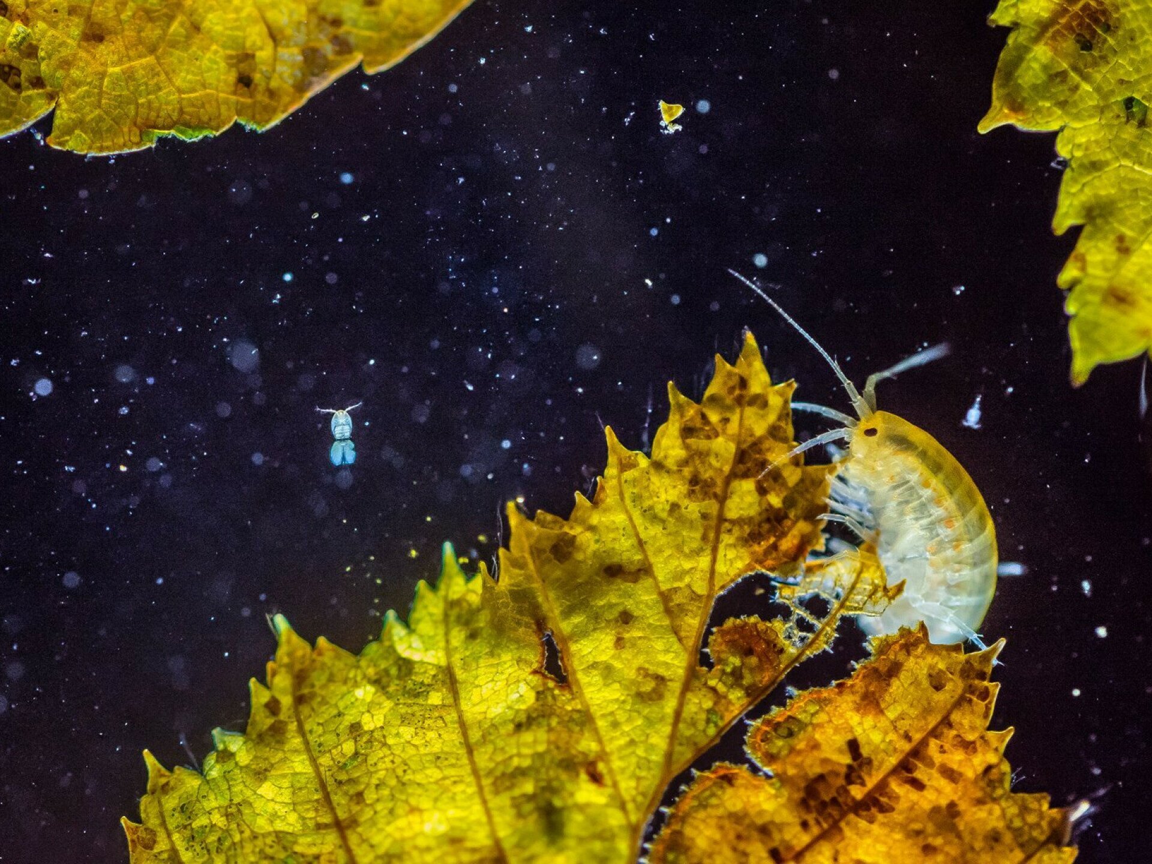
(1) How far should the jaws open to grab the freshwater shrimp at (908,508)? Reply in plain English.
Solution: 0.004 m wide.
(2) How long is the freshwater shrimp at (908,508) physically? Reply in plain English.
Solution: Roughly 0.015 m.
